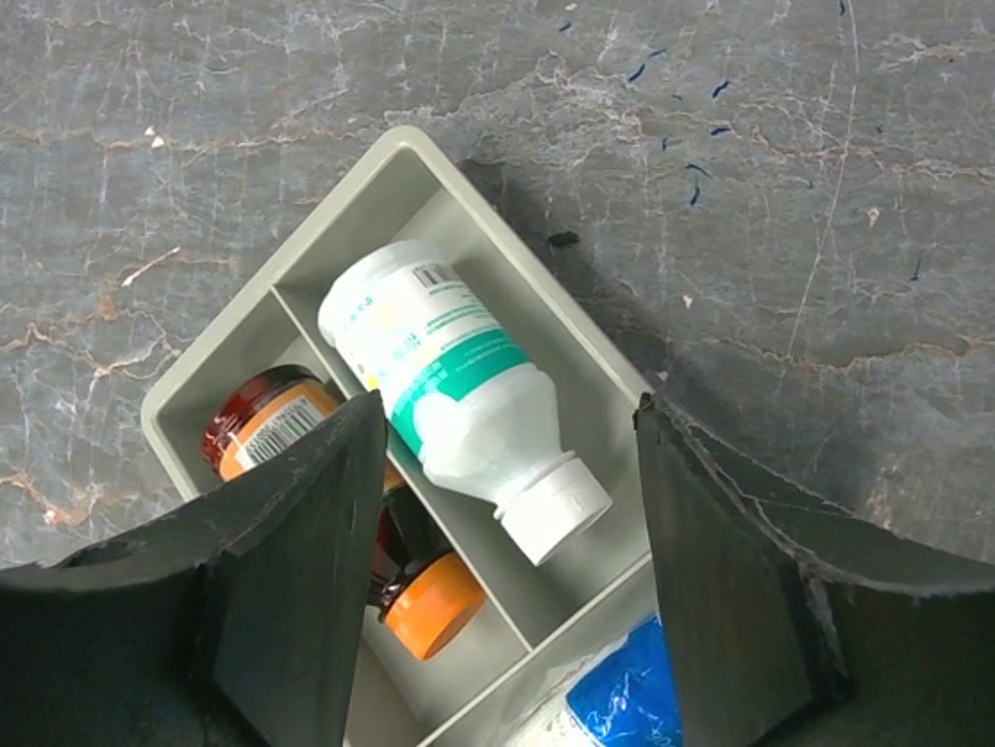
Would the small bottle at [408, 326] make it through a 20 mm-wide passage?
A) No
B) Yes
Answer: A
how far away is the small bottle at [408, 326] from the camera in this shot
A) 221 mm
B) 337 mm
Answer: A
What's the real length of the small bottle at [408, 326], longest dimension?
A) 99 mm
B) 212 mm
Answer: A
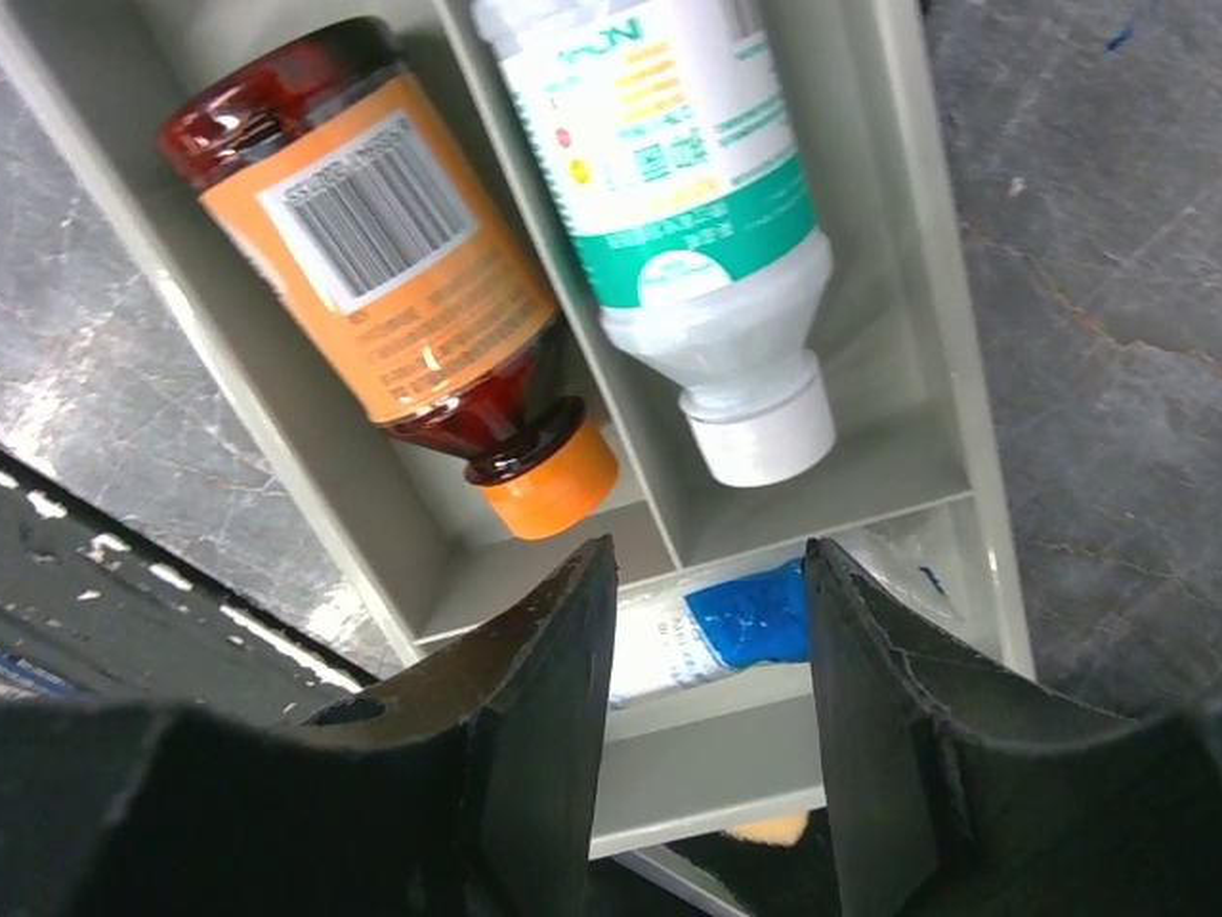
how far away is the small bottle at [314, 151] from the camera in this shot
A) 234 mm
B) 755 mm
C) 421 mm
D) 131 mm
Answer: D
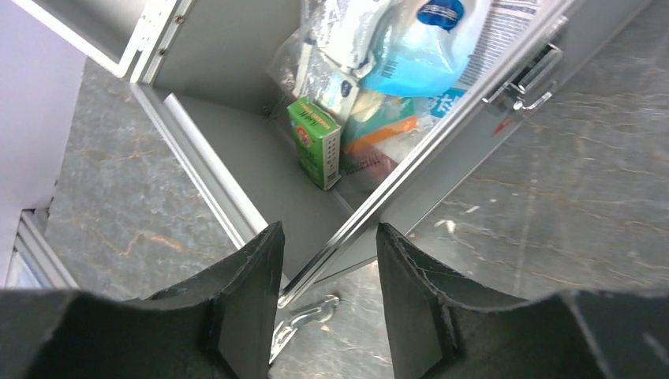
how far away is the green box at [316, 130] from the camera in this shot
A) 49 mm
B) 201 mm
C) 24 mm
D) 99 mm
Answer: B
